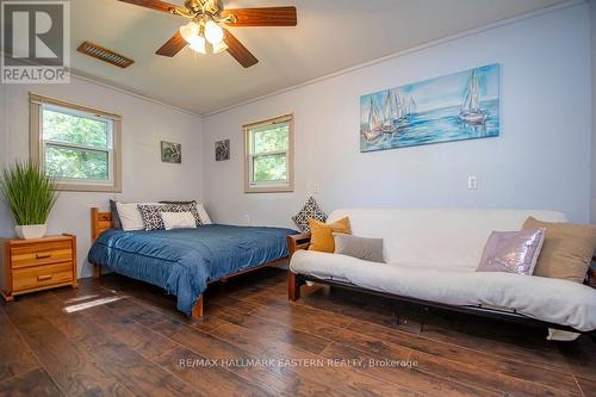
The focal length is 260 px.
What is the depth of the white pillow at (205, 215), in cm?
405.9
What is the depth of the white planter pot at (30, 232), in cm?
253.7
